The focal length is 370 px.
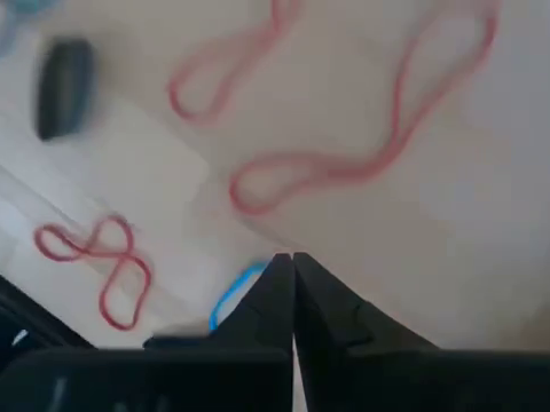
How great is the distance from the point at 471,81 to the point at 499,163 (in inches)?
1.53

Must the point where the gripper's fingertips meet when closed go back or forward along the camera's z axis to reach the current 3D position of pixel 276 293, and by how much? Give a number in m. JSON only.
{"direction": "back", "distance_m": 0.036}

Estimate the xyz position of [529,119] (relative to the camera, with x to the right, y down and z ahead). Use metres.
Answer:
(0.108, -0.037, 0.164)

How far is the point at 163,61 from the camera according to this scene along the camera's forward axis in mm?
187

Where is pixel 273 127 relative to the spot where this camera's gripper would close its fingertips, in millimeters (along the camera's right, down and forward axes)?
(-5, -58, 79)

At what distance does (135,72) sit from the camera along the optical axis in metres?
0.193

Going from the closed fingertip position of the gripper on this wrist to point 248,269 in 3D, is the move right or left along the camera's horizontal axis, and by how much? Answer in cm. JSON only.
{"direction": "left", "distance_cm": 2.0}

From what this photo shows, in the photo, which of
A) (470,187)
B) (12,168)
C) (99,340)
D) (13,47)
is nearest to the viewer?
(470,187)

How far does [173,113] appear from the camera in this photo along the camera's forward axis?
0.197m

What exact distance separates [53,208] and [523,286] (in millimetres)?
278

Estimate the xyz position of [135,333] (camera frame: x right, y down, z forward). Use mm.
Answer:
(-102, 93, 265)

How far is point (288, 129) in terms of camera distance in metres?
0.187

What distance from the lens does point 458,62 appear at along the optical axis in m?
0.161

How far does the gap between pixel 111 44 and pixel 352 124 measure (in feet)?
0.431

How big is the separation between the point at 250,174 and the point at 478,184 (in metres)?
0.110

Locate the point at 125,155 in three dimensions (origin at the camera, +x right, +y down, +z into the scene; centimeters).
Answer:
(-8.8, -3.0, 21.3)

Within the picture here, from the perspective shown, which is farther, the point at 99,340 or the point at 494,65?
the point at 99,340

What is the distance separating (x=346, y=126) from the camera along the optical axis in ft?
0.592

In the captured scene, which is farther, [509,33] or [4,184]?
[4,184]

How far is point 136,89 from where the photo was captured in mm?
196

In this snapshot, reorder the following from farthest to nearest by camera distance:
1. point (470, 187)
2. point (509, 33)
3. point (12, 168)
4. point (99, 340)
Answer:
point (99, 340)
point (12, 168)
point (470, 187)
point (509, 33)

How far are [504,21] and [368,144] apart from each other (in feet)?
0.232

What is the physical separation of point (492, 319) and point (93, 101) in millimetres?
247

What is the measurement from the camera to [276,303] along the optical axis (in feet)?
0.229

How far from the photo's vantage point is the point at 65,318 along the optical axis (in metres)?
0.278

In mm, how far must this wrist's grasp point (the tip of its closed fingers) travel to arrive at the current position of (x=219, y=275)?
128
